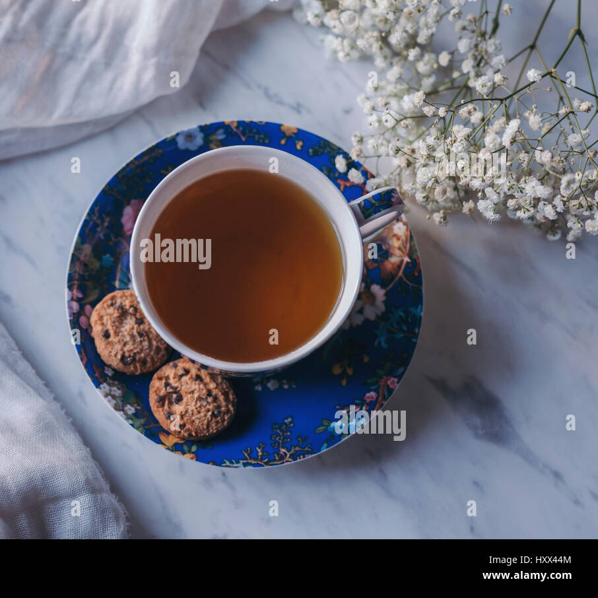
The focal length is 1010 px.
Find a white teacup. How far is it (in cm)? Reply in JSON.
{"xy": [326, 197], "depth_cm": 42.1}
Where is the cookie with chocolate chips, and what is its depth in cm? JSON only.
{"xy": [191, 400], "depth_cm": 44.1}
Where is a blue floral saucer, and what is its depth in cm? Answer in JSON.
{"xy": [298, 386], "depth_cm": 44.9}
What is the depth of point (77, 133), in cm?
48.9
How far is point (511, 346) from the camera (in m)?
0.481
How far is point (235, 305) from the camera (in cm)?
43.2
